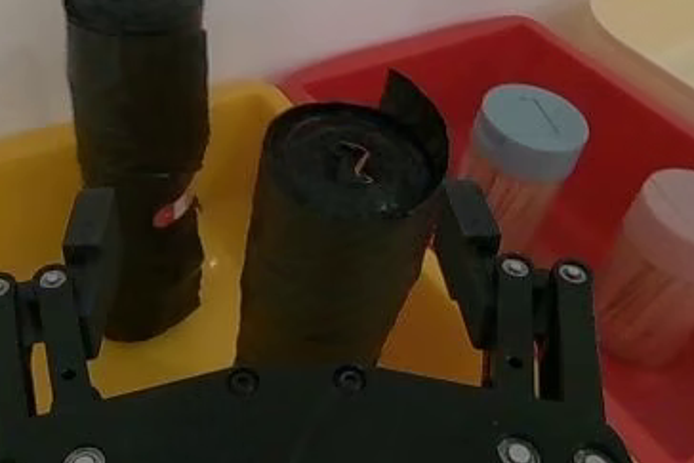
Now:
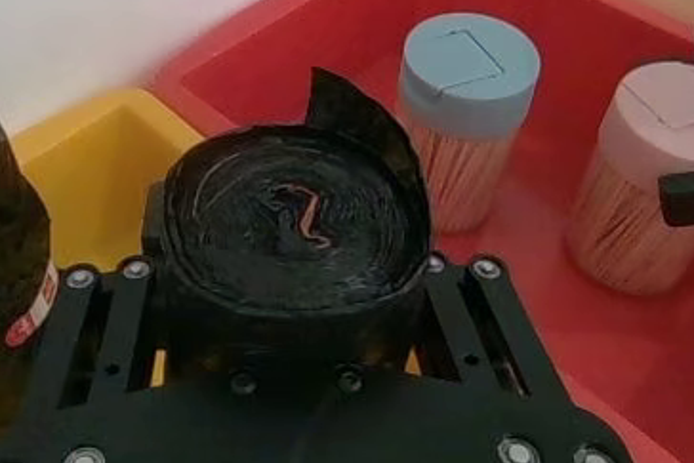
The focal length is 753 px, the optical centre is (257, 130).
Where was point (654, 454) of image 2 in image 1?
[616, 411]
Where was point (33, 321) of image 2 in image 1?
[174, 213]
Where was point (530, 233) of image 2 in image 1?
hidden
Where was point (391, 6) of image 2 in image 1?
[474, 80]
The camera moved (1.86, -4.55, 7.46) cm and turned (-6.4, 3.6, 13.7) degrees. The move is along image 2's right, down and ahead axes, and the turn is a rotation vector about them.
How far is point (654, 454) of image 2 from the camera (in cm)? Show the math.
In image 1: (616, 411)
Lens distortion: small
Without the rotation = (616, 411) rotated by (6.4, -3.6, -13.7) degrees = (594, 232)
Shift in y = 232 - 454 = -222 px
Pixels from centre = 232 - 130 = 102 px
Depth = (focal length * move down - pixels from centre * move ahead) / shift = (753 * (-4.55) - 102 * 7.46) / (-222) = (-3426.15 - 760.92) / (-222) = -4187.07 / (-222) = 18.9 cm
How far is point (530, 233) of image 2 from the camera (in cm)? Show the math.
In image 1: hidden, so can't triangulate
Depth: about 32.4 cm
